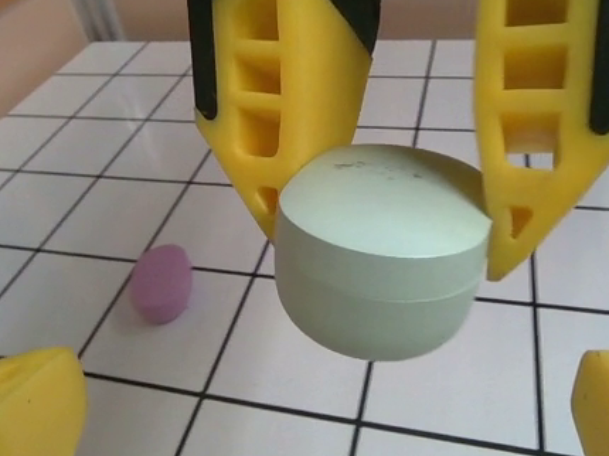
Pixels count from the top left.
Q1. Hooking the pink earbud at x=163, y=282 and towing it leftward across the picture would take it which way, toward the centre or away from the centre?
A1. Away from the centre.

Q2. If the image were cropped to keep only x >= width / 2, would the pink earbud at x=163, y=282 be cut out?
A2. Yes.

